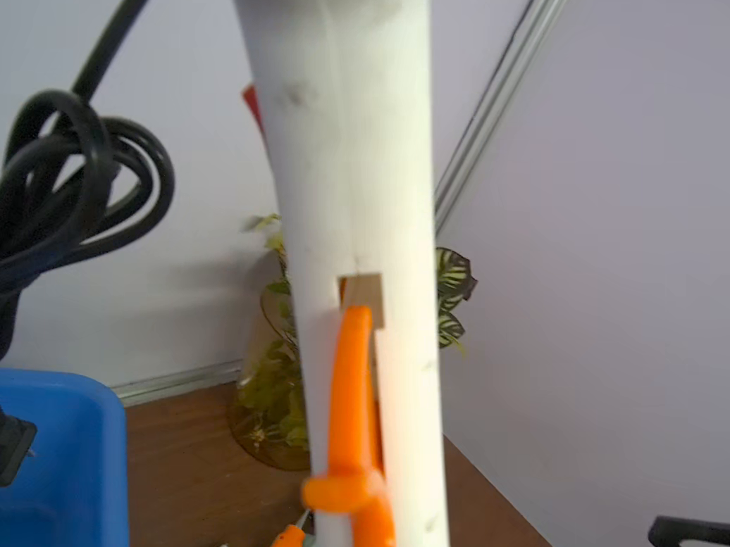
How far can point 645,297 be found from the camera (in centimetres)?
59.6

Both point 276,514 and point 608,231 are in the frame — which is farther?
point 608,231

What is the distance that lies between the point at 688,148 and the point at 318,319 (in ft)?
2.128

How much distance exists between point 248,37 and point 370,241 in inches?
1.03

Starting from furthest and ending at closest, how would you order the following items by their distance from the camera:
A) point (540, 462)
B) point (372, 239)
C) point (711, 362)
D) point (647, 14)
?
point (540, 462), point (647, 14), point (711, 362), point (372, 239)

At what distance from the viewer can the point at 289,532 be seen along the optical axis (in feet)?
1.398

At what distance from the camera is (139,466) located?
0.461m

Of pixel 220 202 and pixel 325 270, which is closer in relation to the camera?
pixel 325 270

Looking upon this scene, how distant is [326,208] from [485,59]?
2.239 feet

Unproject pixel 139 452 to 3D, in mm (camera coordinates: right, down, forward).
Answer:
(-232, 175, 473)

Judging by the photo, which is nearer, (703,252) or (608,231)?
(703,252)

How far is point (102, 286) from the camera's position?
1.532 feet

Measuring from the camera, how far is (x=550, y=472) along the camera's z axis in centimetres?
67.0

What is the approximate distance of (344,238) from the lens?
6.2 centimetres

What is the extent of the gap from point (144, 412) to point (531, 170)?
22.83 inches

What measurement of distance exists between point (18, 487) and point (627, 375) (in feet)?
2.218

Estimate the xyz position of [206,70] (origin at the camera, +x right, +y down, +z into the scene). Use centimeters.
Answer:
(-13.1, -15.4, 42.6)

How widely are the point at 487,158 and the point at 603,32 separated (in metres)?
0.192

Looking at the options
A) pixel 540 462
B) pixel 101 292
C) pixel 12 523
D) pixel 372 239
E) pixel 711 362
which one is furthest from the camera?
pixel 540 462

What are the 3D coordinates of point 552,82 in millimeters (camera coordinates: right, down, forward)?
(250, -231, 668)

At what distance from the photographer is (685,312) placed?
56.9 centimetres

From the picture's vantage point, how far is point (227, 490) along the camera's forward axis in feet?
1.581

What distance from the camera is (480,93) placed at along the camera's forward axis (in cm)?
70.8
